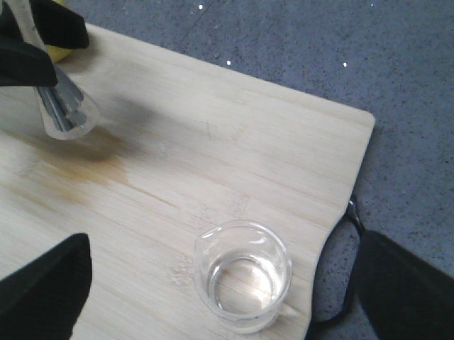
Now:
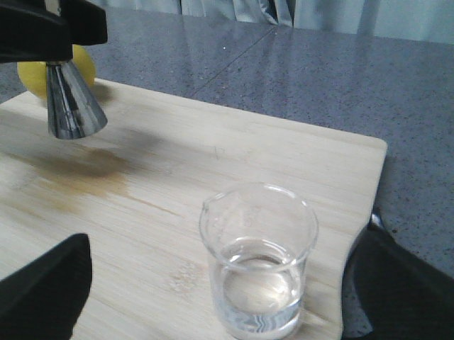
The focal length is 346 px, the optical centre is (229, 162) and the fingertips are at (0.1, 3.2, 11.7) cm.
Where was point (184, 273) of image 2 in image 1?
[183, 268]
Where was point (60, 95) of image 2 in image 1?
[50, 103]
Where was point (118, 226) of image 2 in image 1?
[123, 218]
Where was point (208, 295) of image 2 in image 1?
[204, 291]
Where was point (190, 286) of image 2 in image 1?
[188, 280]
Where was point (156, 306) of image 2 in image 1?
[161, 298]
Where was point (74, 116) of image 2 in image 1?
[66, 120]
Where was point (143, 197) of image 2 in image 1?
[143, 186]
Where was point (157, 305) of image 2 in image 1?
[162, 298]
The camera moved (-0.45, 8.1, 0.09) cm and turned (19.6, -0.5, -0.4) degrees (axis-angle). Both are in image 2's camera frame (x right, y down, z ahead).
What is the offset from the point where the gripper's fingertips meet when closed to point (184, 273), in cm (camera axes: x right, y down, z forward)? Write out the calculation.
In image 1: (183, 268)
Lens distortion: small
Corrected for the turn = (183, 268) rotated by (-19.6, 0.5, 0.4) degrees = (176, 419)
Parallax in y = 419 - 273 = 146 px
Pixels from centre = 419 - 162 = 257 px
Depth = (focal length × move down - pixels from centre × move ahead) / parallax = (346 × 8.1 - 257 × 0.09) / 146 = (2802.6 - 23.13) / 146 = 2779.47 / 146 = 19.0 cm
Right of the camera = (x - centre x) × depth / focal length = (184 - 229) × 19.0 / 346 = -2.5 cm
Down from the camera = (y - centre y) × depth / focal length = (273 - 162) × 19.0 / 346 = 6.1 cm
Offset = (right, down, depth) - fingertips = (-2.5, 6.1, 19.0) - (0.1, 3.2, 11.7) = (-2.6, 2.9, 7.3) cm
If I closed now, would that point be between the fingertips? no
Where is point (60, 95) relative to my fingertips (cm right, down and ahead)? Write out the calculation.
In image 1: (50, 103)
Lens distortion: small
Corrected for the turn = (50, 103) rotated by (-19.6, 0.5, 0.4) degrees = (54, 221)
Parallax in y = 221 - 95 = 126 px
Pixels from centre = 221 - 162 = 59 px
Depth = (focal length × move down - pixels from centre × move ahead) / parallax = (346 × 8.1 - 59 × 0.09) / 126 = (2802.6 - 5.31) / 126 = 2797.29 / 126 = 22.2 cm
Right of the camera = (x - centre x) × depth / focal length = (60 - 229) × 22.2 / 346 = -10.8 cm
Down from the camera = (y - centre y) × depth / focal length = (95 - 162) × 22.2 / 346 = -4.3 cm
Offset = (right, down, depth) - fingertips = (-10.8, -4.3, 22.2) - (0.1, 3.2, 11.7) = (-10.9, -7.5, 10.5) cm
If I closed now, would that point be between the fingertips? no
